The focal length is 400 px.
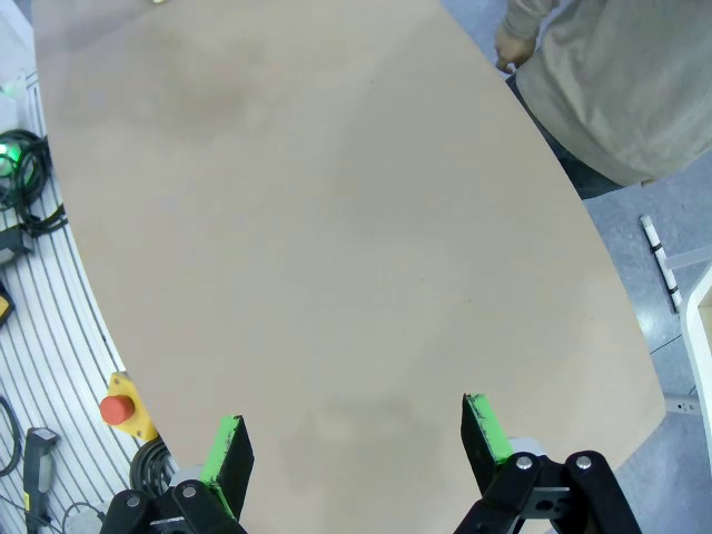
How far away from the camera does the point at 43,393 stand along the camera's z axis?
49.6 centimetres

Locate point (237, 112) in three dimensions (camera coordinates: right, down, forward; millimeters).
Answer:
(-143, -199, 450)

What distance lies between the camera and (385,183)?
45.6 centimetres

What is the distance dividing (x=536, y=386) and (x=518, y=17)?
56.2cm

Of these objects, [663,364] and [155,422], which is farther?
[663,364]

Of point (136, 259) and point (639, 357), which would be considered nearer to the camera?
point (136, 259)

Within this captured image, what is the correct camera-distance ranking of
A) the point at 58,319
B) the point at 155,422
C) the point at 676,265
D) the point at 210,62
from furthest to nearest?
the point at 676,265 → the point at 58,319 → the point at 210,62 → the point at 155,422

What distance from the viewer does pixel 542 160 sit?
0.487 metres

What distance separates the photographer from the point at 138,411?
1.507 ft

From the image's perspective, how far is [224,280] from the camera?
42.2 centimetres

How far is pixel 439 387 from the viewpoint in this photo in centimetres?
43.1

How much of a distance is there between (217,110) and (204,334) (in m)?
0.267

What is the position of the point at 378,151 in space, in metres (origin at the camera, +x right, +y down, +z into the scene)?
(0.027, -0.147, 0.461)

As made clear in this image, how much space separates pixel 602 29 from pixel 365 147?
39.6cm

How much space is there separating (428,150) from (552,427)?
374 mm

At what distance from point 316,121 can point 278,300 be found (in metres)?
0.216

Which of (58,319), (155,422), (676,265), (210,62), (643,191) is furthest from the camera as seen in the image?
(643,191)

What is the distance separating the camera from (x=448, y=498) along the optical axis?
16.32 inches

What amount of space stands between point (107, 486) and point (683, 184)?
2.537 metres

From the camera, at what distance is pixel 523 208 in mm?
472

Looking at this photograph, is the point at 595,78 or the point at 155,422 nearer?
the point at 155,422

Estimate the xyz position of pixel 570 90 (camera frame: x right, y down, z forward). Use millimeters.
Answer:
(345, -301, 543)

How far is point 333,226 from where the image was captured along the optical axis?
1.453 feet
